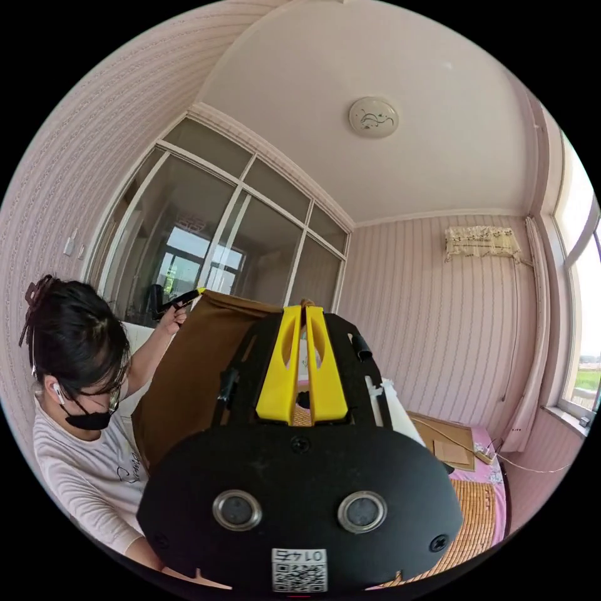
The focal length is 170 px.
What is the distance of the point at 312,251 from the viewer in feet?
7.143

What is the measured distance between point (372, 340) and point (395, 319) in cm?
39.8

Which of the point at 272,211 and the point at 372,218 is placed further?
the point at 372,218

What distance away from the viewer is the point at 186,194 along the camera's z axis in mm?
1073

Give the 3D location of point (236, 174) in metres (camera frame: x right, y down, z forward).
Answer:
(-0.604, -1.206, 1.277)

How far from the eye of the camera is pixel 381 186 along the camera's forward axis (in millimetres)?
1607

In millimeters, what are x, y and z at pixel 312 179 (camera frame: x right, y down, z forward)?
(121, -1500, 1765)

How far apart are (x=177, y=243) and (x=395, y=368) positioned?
8.320 feet

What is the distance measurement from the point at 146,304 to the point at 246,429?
60.69 inches

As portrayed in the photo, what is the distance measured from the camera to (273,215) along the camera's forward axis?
1688mm

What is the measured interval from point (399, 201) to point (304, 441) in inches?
98.11

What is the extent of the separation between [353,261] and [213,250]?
193.9 centimetres

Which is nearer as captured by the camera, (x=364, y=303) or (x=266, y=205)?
(x=266, y=205)

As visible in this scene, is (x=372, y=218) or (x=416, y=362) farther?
(x=372, y=218)

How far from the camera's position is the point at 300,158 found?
57.01 inches

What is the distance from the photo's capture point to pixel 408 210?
186.6cm

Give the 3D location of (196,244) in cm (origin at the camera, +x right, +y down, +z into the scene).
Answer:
(-87.4, -51.4, 125.1)

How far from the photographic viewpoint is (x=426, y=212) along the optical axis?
5.759ft

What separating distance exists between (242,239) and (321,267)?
116.7 centimetres

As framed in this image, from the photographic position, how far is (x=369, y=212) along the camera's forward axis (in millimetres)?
2182

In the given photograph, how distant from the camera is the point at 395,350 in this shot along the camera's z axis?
187.5cm

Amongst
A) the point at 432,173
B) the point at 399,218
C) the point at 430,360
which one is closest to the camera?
the point at 432,173

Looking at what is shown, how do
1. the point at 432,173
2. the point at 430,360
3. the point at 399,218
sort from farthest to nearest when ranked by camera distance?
the point at 399,218
the point at 430,360
the point at 432,173
